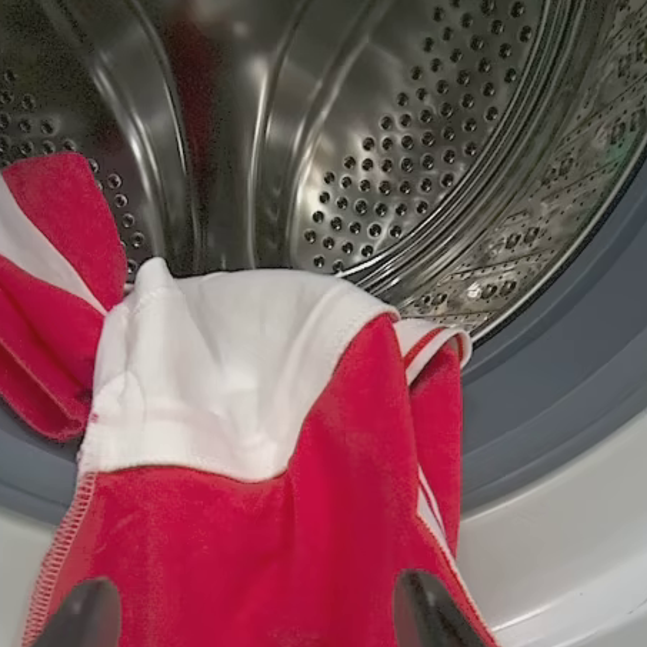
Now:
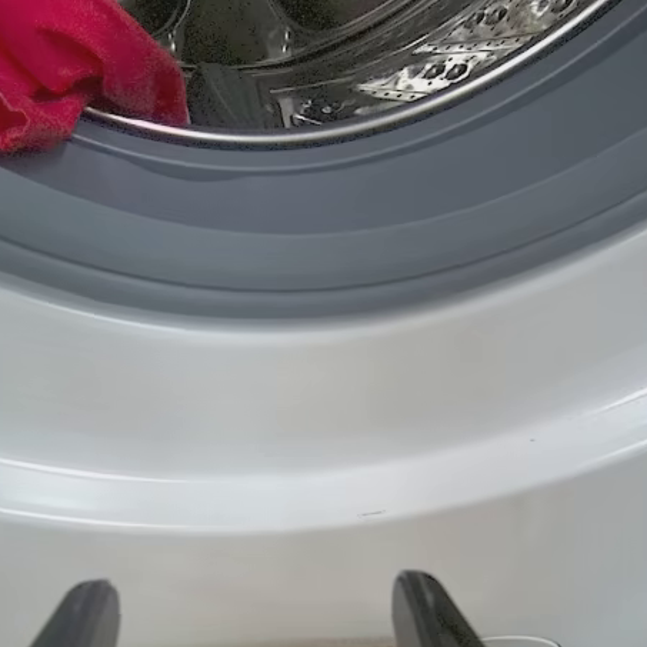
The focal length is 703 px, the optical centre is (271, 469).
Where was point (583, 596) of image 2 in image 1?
out of view
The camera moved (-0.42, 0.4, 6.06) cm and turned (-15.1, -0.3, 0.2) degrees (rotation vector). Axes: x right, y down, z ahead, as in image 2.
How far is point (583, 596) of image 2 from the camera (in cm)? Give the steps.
In image 1: out of view, so can't triangulate
Estimated depth ≈ 34.0 cm
